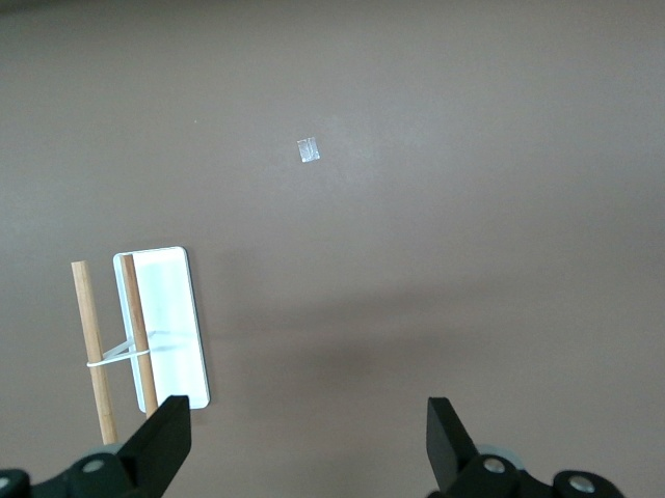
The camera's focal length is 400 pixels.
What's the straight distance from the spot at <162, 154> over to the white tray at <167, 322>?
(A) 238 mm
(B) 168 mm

A

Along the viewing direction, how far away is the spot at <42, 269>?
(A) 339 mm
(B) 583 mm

B

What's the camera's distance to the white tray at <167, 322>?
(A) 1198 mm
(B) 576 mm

B

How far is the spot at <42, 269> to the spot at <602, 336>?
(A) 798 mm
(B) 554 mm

A

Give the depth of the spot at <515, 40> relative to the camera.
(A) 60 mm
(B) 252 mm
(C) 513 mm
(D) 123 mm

C

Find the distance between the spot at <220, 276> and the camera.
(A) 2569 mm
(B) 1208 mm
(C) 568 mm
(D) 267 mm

C

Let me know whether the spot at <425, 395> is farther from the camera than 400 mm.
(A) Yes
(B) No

A

